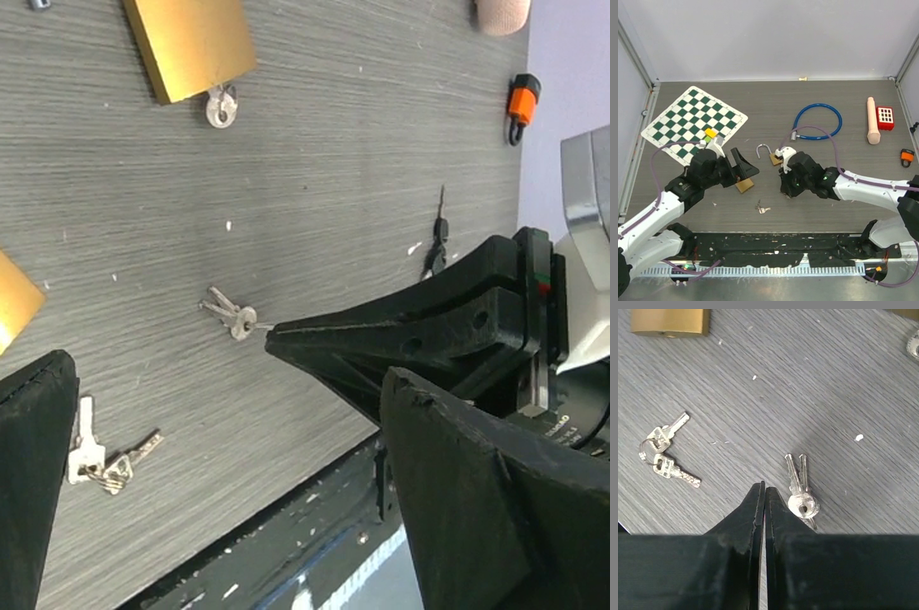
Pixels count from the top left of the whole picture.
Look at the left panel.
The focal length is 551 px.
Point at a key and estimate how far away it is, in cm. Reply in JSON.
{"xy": [220, 108], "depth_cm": 28.5}
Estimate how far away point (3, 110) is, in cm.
21.5
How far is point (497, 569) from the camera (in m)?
0.084
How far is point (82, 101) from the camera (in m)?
0.239
